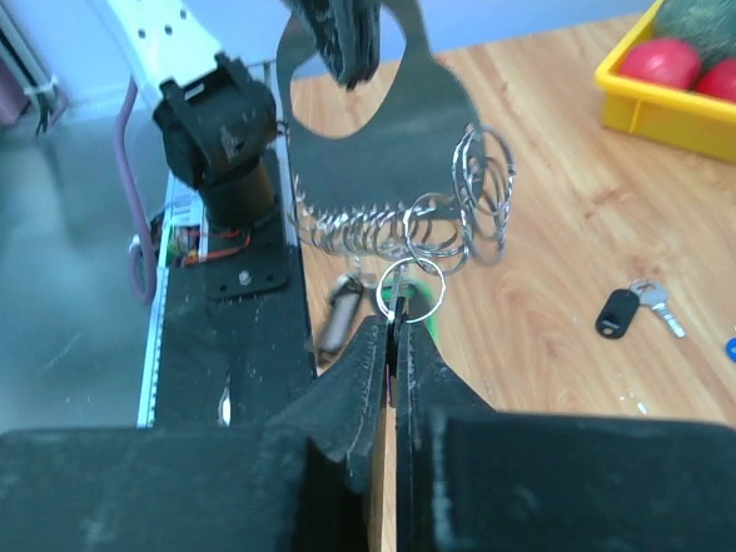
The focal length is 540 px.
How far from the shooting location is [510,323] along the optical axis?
0.408 meters

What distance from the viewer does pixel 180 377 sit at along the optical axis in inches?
16.23

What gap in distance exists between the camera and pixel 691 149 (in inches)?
19.68

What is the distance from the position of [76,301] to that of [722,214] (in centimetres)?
57.0

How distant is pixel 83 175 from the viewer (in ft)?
1.989

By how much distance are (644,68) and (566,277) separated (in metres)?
0.235

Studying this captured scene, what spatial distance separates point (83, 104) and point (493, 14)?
1.822 feet

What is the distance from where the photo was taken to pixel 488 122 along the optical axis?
0.580 meters

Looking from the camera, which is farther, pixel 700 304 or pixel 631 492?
pixel 700 304

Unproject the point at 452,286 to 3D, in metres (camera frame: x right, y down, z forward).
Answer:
(0.070, 0.008, 0.439)

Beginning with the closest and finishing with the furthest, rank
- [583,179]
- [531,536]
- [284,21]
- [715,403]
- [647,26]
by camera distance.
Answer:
[531,536] < [715,403] < [583,179] < [647,26] < [284,21]

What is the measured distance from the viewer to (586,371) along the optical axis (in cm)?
37.3

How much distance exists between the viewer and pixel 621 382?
1.195ft

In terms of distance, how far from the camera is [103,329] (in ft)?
1.497

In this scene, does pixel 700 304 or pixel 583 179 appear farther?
pixel 583 179

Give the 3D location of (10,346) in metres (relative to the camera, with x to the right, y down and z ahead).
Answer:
(-0.297, 0.058, 0.458)

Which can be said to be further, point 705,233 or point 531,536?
point 705,233

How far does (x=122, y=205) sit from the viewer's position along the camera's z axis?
561 mm

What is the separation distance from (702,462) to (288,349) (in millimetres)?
398

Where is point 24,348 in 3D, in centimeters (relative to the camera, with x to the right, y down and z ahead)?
(-28.4, 6.0, 45.5)

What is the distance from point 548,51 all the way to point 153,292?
1.777 ft

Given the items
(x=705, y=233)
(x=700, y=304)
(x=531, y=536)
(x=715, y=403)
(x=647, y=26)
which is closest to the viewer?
(x=531, y=536)

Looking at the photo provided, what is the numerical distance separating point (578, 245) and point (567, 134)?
0.160 m
